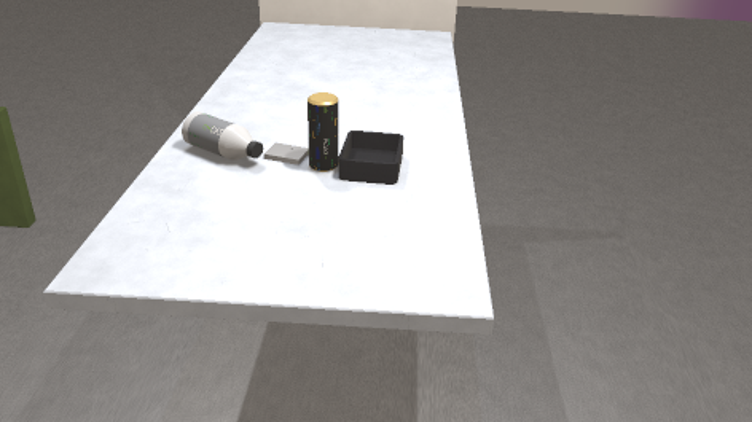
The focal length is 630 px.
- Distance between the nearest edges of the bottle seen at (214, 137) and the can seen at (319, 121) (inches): 3.2
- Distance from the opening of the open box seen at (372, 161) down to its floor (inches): 1.3
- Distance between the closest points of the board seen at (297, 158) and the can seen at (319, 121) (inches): 0.6
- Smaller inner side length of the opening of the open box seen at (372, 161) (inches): 3.6
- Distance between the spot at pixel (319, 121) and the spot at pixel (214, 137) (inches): 7.9
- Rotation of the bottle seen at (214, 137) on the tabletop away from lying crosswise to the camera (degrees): 33
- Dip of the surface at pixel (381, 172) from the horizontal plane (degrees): 89
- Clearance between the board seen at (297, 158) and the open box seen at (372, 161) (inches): 2.7
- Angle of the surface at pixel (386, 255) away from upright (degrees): 90
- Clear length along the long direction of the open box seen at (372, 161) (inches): 4.3
